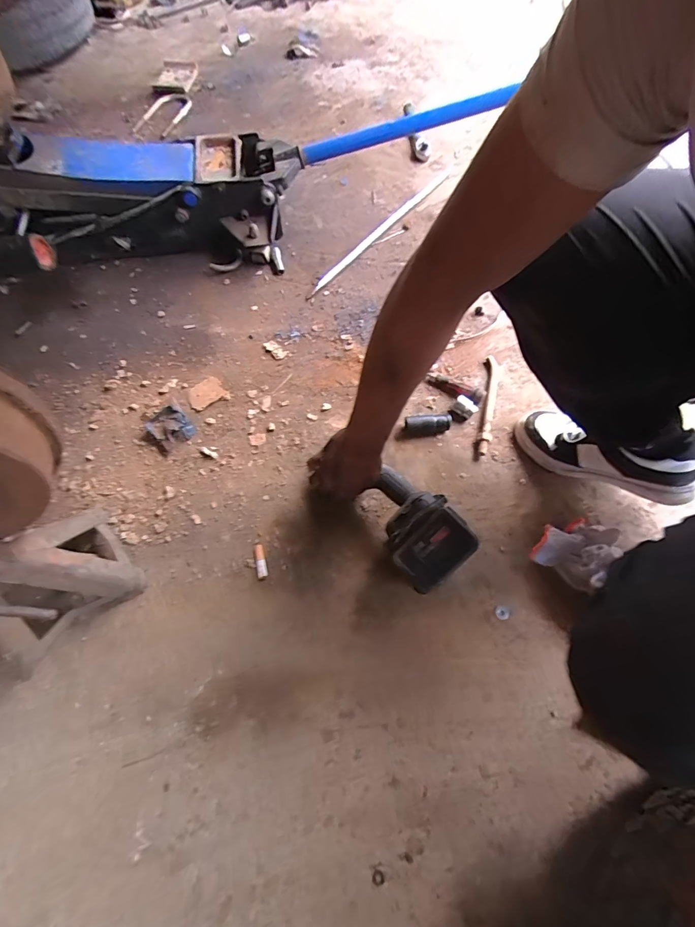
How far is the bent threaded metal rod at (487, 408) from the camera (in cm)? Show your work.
Edges: (492, 355), (481, 458)
Physical span: about 19.5 cm
Span in the image = sqrt((492 - 481)^2 + (458 - 355)^2) = 104 px
Focal length: about 390 px
Depth = focal length * physical span / span in the image = 390 * 19.5 / 104 = 73.1 cm
